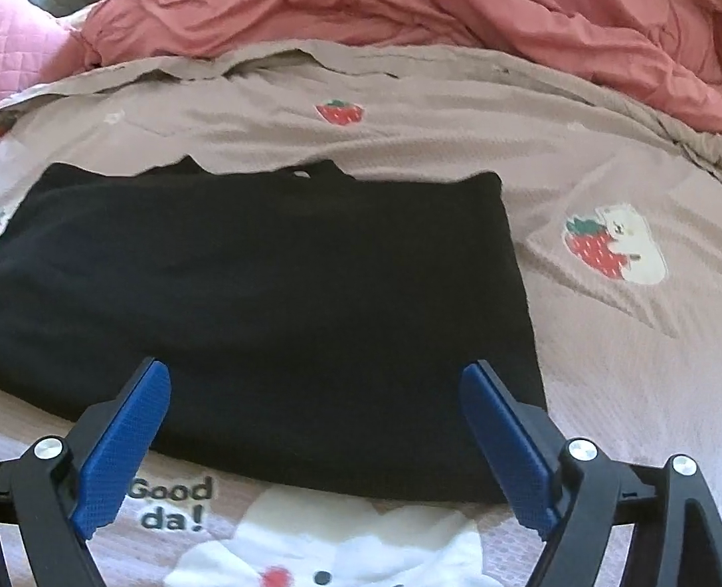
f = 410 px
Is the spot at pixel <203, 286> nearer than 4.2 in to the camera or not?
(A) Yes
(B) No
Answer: (B) No
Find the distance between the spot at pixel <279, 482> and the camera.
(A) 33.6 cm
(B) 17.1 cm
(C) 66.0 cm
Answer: (B) 17.1 cm
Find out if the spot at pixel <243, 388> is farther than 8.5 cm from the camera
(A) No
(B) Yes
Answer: (B) Yes
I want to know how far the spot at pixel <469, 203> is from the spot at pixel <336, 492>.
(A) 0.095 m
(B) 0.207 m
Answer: (B) 0.207 m
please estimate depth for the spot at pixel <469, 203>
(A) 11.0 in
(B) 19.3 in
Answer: (A) 11.0 in
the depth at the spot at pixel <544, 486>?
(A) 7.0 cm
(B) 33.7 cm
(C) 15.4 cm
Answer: (A) 7.0 cm
